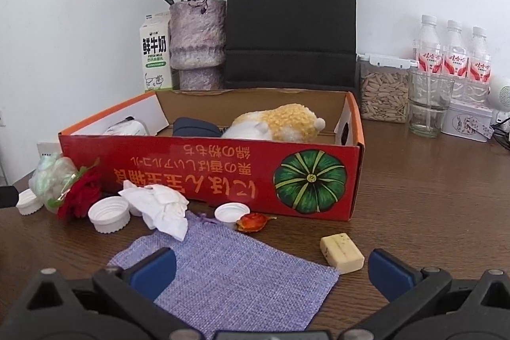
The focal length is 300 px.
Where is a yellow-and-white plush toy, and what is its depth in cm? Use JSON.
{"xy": [293, 122], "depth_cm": 31.8}
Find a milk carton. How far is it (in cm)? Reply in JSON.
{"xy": [154, 34], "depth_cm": 56.8}
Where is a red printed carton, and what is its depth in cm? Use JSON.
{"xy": [297, 179], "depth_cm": 23.7}
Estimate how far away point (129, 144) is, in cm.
25.2
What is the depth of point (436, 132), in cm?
45.5
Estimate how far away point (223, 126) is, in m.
0.474
